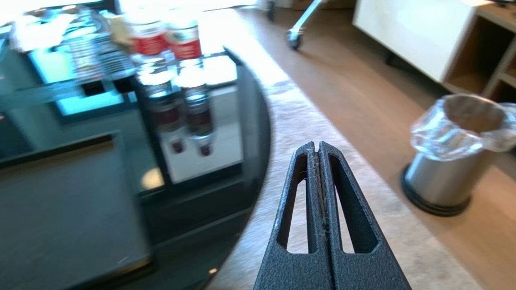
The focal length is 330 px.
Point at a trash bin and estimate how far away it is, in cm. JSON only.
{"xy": [465, 142], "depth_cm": 79.2}
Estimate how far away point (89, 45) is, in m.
0.702
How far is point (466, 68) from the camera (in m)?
1.306
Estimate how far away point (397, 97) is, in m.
1.456
